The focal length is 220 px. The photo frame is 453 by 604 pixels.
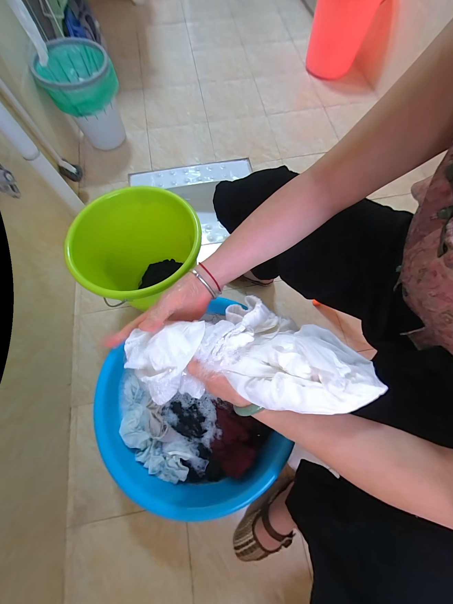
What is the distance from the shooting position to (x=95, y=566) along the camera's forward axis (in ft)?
1.85

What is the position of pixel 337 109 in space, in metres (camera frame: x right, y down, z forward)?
(0.577, -1.003, 1.141)

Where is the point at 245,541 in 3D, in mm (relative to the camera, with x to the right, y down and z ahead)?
(48, 604, 552)

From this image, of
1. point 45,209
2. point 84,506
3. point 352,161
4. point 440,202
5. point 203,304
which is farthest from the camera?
point 45,209

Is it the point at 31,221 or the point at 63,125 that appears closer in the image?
the point at 31,221

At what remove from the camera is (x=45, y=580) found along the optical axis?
1.713 feet

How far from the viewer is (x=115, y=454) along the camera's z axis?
50.8 cm

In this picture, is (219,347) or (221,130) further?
(221,130)

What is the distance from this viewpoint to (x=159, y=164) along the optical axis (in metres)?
1.00

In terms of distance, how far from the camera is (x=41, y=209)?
696 millimetres

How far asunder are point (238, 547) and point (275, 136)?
150.5 centimetres

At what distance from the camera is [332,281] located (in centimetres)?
53.9

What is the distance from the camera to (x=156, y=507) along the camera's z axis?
461 millimetres

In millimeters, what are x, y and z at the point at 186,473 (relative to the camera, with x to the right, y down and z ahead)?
(-97, 421, 536)

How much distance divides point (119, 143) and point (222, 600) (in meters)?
1.61

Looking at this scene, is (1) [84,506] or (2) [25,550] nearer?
(2) [25,550]

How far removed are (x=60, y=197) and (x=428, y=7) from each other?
1.60 m

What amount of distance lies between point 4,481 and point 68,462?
181 millimetres

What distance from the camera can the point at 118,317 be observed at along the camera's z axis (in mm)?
765

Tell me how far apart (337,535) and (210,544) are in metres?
0.48

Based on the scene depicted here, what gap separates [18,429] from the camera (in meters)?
0.52

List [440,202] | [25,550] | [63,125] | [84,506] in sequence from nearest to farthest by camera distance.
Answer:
1. [440,202]
2. [25,550]
3. [84,506]
4. [63,125]

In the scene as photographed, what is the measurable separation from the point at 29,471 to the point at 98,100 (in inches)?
46.85
